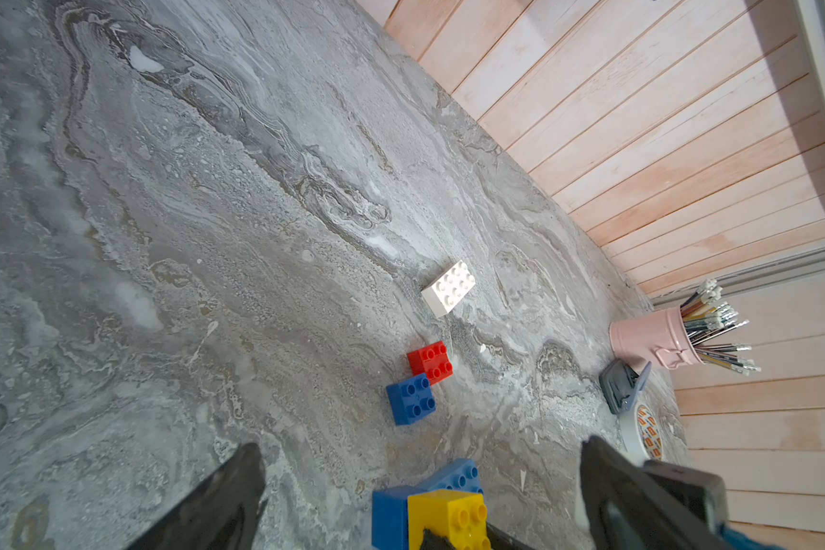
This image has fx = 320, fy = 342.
The blue square at <413, 403> is roughly 3.5 cm across.
Measured in 3D, the distance from the small square yellow plastic brick at <451, 512> to the blue square at <413, 403> is 8.6 cm.
